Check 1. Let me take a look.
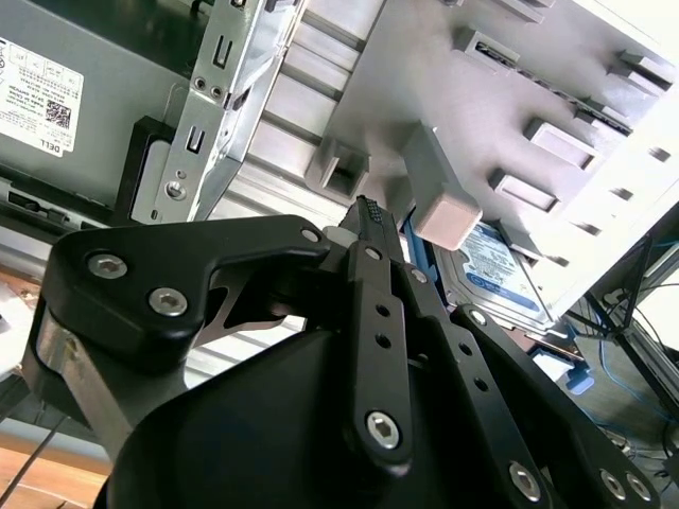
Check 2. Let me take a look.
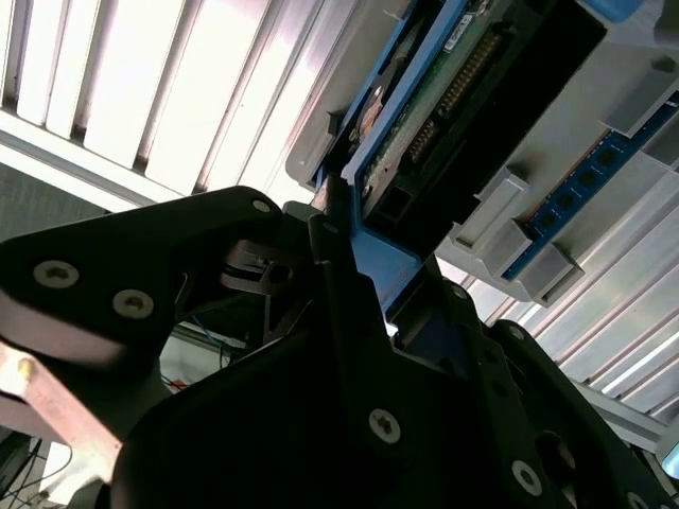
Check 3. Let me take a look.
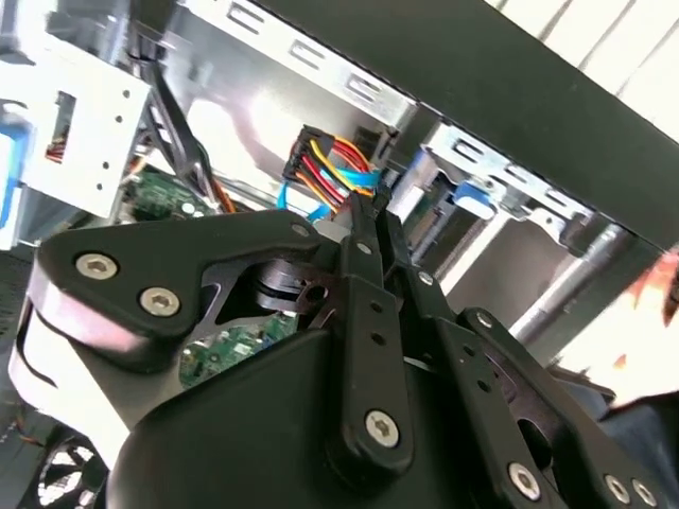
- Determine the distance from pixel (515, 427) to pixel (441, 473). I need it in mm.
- Approx. 18 mm.
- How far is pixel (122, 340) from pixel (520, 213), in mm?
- Approx. 172 mm.
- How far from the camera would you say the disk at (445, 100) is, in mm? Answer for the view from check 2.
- Approx. 103 mm.
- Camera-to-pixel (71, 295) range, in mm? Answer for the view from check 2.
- Approx. 65 mm.
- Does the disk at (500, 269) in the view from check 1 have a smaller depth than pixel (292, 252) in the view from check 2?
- No.
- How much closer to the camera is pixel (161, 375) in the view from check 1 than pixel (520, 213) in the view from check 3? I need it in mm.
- 116 mm.
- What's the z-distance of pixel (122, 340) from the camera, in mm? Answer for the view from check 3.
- Approx. 66 mm.
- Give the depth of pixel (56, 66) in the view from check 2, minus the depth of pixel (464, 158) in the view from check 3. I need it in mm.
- 77 mm.
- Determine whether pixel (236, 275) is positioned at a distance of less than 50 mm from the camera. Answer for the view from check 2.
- No.
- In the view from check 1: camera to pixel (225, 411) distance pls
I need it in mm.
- Approx. 63 mm.
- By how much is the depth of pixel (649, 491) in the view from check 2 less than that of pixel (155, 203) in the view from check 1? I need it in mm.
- 114 mm.
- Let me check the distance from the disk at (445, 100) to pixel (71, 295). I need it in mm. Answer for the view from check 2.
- Approx. 89 mm.
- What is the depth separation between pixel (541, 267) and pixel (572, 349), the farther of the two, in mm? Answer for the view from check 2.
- Approx. 58 mm.
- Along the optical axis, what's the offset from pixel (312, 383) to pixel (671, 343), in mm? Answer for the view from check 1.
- Approx. 1294 mm.
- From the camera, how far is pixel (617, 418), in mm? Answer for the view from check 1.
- Approx. 1756 mm.
